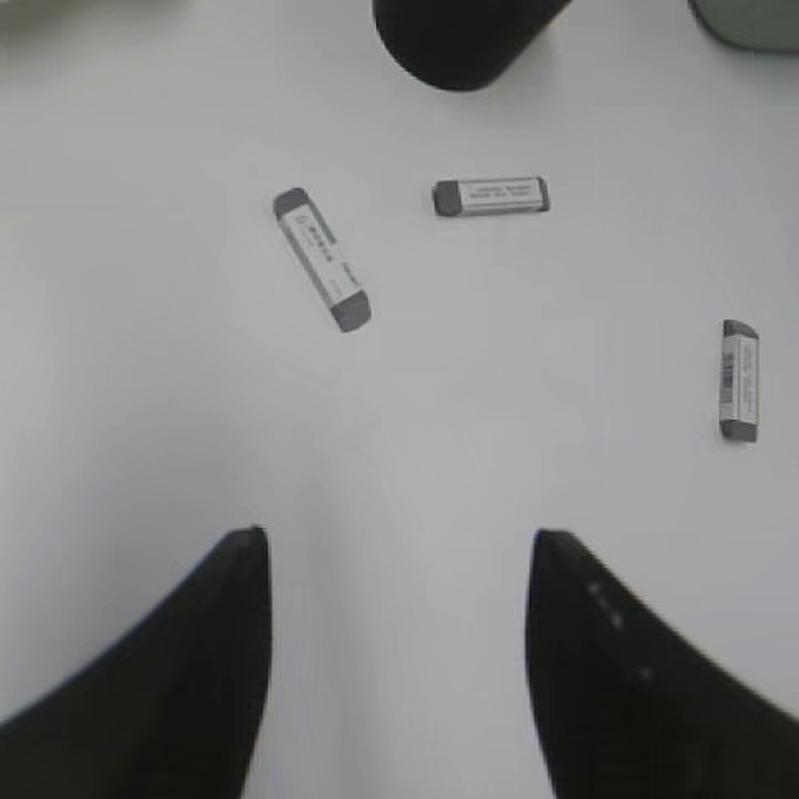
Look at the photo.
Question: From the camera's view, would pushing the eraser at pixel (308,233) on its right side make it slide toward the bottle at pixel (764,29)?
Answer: No

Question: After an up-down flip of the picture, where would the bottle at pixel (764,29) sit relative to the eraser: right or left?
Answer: Right

